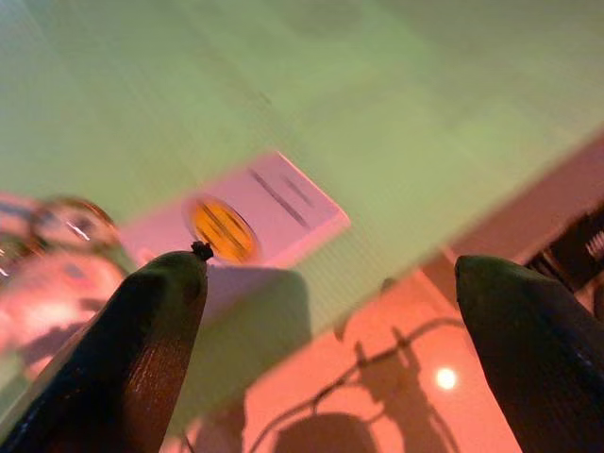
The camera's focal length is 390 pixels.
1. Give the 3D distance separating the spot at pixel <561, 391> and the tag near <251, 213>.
12.2cm
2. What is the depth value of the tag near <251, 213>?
16.1cm
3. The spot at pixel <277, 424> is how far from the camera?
62.3cm
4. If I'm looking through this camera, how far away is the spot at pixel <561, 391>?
6.4cm
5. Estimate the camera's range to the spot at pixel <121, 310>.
6.8cm
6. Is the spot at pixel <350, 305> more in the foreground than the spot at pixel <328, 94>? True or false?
true
